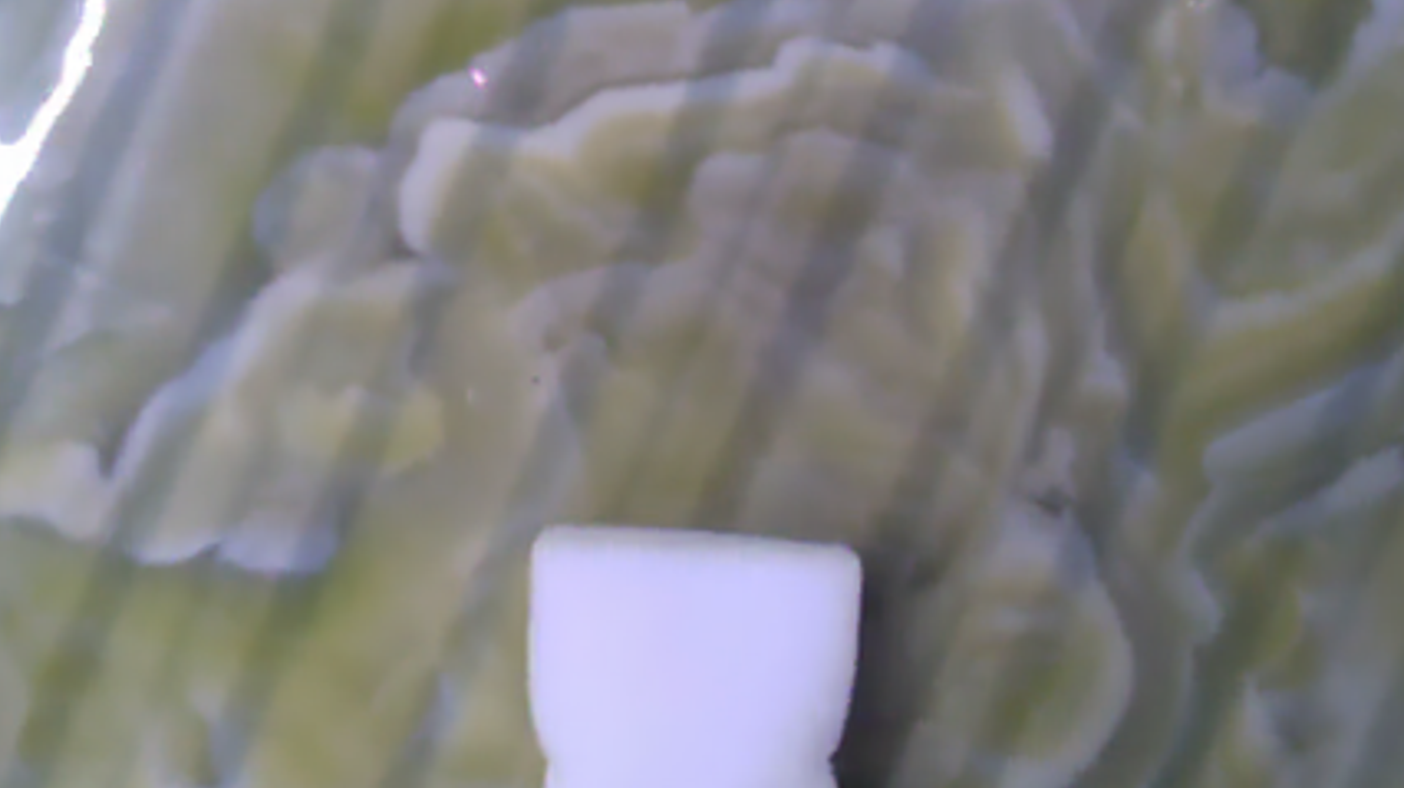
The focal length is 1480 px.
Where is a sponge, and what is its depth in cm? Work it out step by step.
Position in the image: (693, 624)
Endpoints: (532, 698), (845, 713)
Size in the image = √((845 - 532)² + (713 - 698)²) = 313 px
Actual size ≈ 6.5 cm
Depth = focal length · actual size / size in the image = 1480 · 6.5 / 313 = 30.7 cm
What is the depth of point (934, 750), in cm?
33.8
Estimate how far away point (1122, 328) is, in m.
0.33
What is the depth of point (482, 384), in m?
0.34
